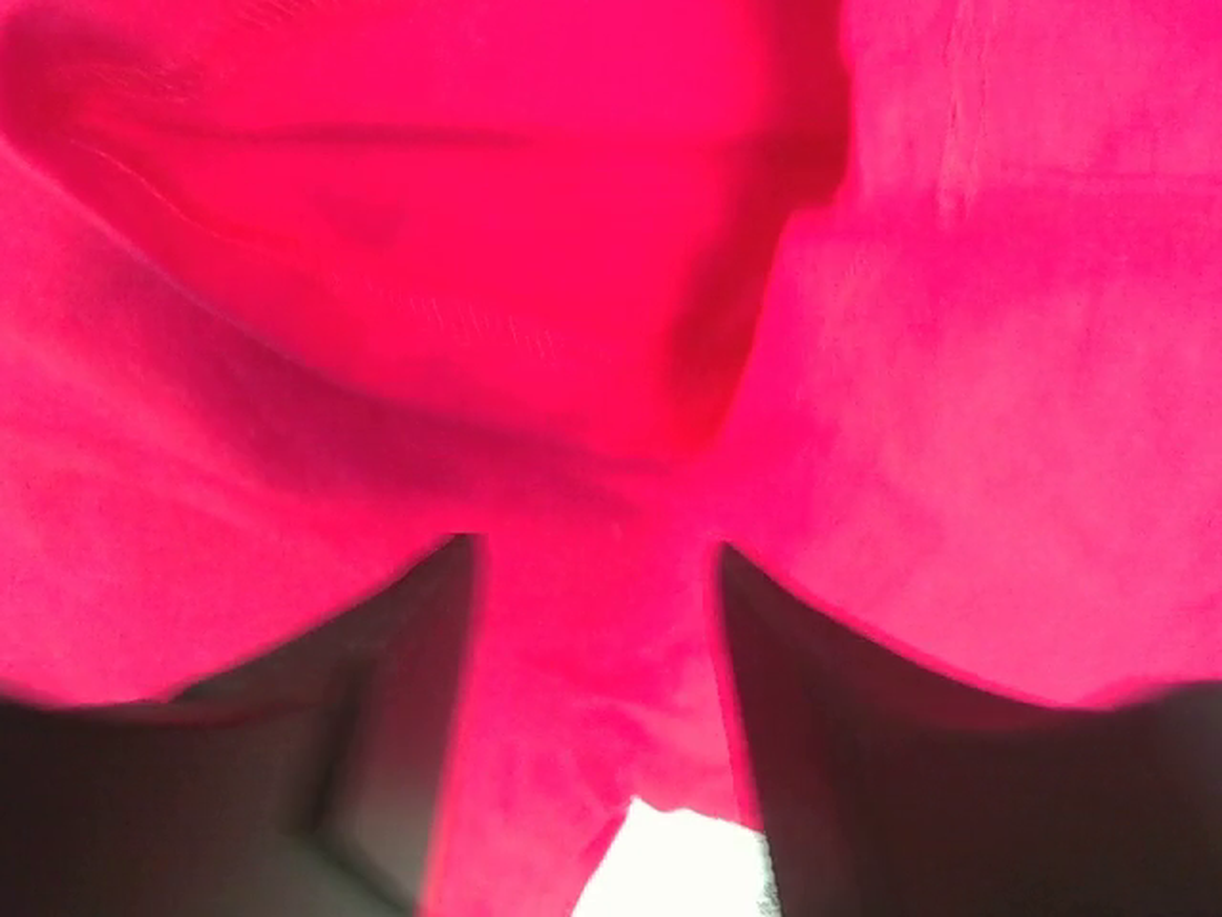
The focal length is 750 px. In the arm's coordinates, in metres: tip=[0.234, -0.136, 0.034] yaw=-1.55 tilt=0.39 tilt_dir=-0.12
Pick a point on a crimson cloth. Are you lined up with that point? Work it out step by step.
Crimson cloth: pixel (573, 383)
Going straight down, the gripper lands at: (585, 506)
Offset right in the picture: about -0.002 m
Offset up in the picture: about 0.031 m
Picture right, in the arm's axes = (cos(yaw), sin(yaw)) = (cos(-1.55), sin(-1.55)) = (0.021, -1.000)
Picture up, in the arm's axes = (-sin(yaw), cos(yaw)) = (1.000, 0.021)
Move = offset right * picture right + offset up * picture up = -0.002 * (0.021, -1.000) + 0.031 * (1.000, 0.021) = (0.031, 0.003) m
Target = tip + move = (0.234, -0.136) + (0.031, 0.003) = (0.265, -0.133) m
Length of the move = sqrt(0.031^2 + 0.003^2) = 0.031 m
Lined up (within 0.02 m)? 0.031 >= 0.02, so no
